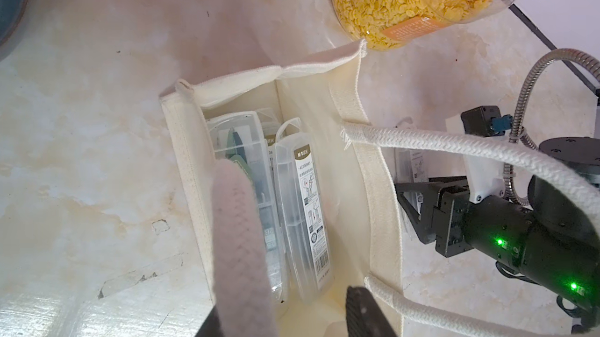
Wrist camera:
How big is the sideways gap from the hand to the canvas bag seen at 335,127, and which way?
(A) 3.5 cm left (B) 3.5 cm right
(B)
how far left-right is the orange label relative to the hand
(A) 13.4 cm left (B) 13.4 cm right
(B)
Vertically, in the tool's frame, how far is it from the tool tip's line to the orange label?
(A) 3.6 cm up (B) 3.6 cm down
(A)
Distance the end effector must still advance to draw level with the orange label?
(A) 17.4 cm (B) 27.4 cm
(B)
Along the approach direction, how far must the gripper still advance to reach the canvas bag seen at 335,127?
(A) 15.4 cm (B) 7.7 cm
(A)
